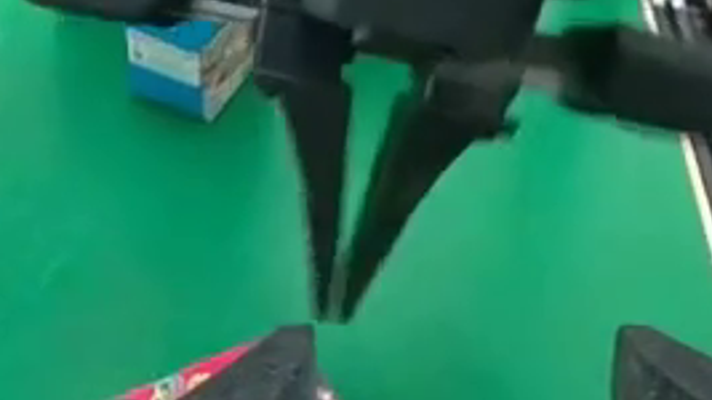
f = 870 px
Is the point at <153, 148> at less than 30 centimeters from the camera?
No
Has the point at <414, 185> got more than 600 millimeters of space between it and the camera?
No
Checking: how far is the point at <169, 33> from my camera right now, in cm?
37.0 centimeters
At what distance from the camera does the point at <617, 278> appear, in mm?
365 millimeters
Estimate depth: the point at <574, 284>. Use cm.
36.0 centimeters
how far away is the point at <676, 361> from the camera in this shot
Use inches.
3.6 inches
